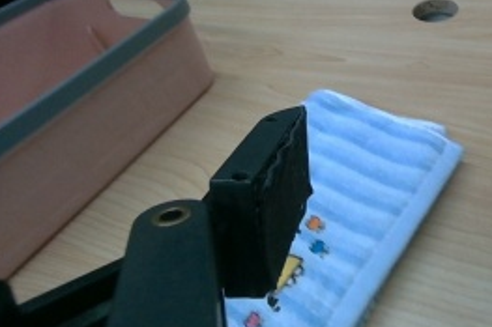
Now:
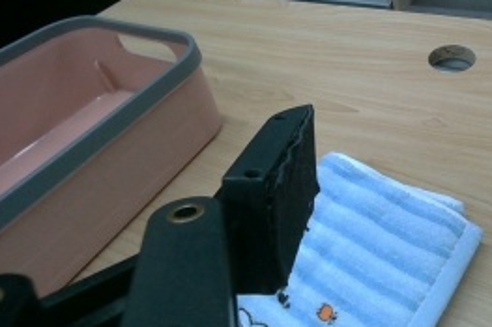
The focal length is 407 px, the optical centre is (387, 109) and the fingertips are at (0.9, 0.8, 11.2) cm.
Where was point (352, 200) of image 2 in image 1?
[338, 129]
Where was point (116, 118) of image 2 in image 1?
[102, 64]
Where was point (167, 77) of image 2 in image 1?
[154, 25]
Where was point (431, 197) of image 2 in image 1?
[413, 122]
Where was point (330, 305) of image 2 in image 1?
[318, 217]
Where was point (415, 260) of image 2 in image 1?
[398, 175]
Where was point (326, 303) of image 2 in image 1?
[314, 215]
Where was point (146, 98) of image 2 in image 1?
[133, 44]
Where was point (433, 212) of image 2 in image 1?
[415, 133]
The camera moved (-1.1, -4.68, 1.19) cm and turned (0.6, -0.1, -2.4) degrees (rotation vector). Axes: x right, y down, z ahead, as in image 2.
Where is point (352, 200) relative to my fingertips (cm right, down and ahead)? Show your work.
Match in image 1: (338, 129)
Lens distortion: small
Corrected for the turn = (338, 129) rotated by (-0.6, 0.1, 2.4) degrees = (338, 131)
Shift in y = 131 − 200 = -69 px
Pixels from centre = 131 − 109 = 22 px
Depth = (focal length × move down − pixels from centre × move ahead) ÷ shift = (407 × (-4.68) − 22 × 1.19) ÷ (-69) = (-1904.76 − 26.18) ÷ (-69) = -1930.94 ÷ (-69) = 28.0 cm
Right of the camera = (x − centre x) × depth ÷ focal length = (352 − 387) × 28.0 ÷ 407 = -2.4 cm
Down from the camera = (y − centre y) × depth ÷ focal length = (200 − 109) × 28.0 ÷ 407 = 6.3 cm
From the fingertips = (right, down, depth) − fingertips = (-2.4, 6.3, 28.0) − (0.9, 0.8, 11.2) = (-3.3, 5.5, 16.8) cm
Between the fingers? no
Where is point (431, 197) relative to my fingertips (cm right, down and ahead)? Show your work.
Match in image 1: (413, 122)
Lens distortion: small
Corrected for the turn = (413, 122) rotated by (-0.6, 0.1, 2.4) degrees = (413, 127)
Shift in y = 127 − 197 = -70 px
Pixels from centre = 127 − 109 = 18 px
Depth = (focal length × move down − pixels from centre × move ahead) ÷ shift = (407 × (-4.68) − 18 × 1.19) ÷ (-70) = (-1904.76 − 21.42) ÷ (-70) = -1926.18 ÷ (-70) = 27.5 cm
Right of the camera = (x − centre x) × depth ÷ focal length = (431 − 387) × 27.5 ÷ 407 = 3.0 cm
Down from the camera = (y − centre y) × depth ÷ focal length = (197 − 109) × 27.5 ÷ 407 = 5.9 cm
From the fingertips = (right, down, depth) − fingertips = (3.0, 5.9, 27.5) − (0.9, 0.8, 11.2) = (2.1, 5.1, 16.3) cm
Between the fingers? no
